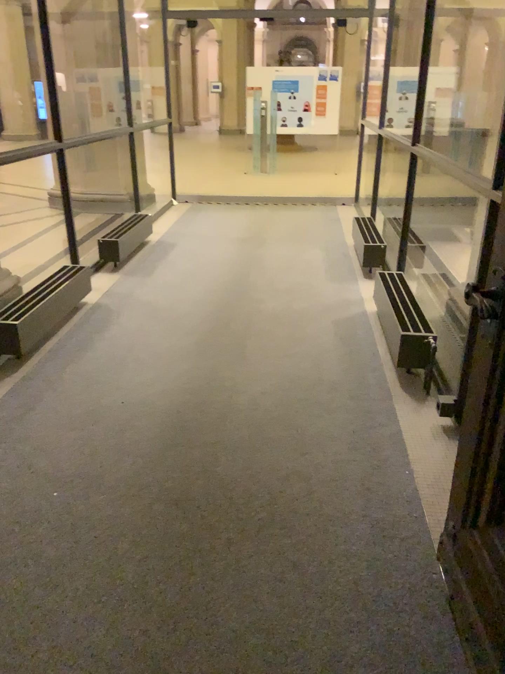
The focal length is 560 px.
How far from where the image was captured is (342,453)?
2.58 meters

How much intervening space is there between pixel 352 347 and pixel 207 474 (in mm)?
1548

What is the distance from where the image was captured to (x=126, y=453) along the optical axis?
2.58 m

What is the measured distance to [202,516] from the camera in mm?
2189

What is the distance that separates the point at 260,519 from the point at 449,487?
0.75 meters

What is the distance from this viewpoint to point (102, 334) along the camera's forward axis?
3.83 metres

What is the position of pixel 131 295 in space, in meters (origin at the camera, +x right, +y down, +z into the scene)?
(-0.97, -0.28, 4.52)

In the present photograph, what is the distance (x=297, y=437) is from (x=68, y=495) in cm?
106

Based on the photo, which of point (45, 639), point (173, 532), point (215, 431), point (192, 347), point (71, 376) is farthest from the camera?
point (192, 347)

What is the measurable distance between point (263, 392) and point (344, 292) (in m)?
1.73

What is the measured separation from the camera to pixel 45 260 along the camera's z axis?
15.4ft

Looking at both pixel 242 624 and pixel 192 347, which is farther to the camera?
pixel 192 347

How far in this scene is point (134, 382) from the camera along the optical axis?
3.21 meters

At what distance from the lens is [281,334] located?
3.81m

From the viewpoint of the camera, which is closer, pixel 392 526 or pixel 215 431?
pixel 392 526

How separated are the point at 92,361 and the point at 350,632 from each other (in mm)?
2291

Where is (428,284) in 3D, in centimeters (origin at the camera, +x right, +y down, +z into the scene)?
(141, -36, 445)

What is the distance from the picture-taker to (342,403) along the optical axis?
2.99m

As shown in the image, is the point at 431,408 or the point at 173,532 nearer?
the point at 173,532

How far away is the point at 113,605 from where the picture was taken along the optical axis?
181cm

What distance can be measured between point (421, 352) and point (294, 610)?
5.76 feet

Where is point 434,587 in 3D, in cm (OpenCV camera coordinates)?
(61, 86, 188)

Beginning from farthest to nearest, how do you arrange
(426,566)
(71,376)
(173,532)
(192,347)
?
(192,347) > (71,376) > (173,532) > (426,566)
